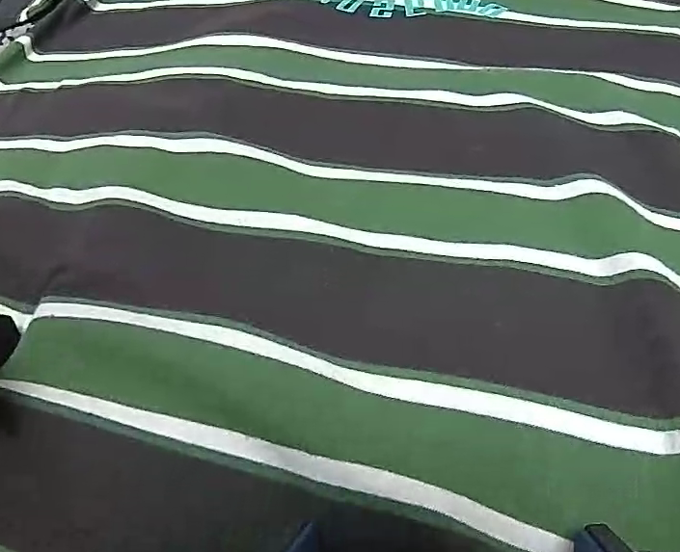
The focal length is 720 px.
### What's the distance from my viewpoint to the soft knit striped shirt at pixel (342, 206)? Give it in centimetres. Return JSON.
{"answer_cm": 23.4}

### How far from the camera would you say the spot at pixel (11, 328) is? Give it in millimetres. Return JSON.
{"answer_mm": 207}

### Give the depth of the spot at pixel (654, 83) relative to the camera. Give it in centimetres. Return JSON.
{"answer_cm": 26.6}

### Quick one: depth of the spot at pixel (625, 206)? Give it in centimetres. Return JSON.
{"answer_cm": 21.3}

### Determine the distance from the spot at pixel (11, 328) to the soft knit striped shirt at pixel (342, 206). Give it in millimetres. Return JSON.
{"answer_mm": 112}

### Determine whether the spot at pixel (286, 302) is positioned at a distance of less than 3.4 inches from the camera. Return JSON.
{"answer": false}

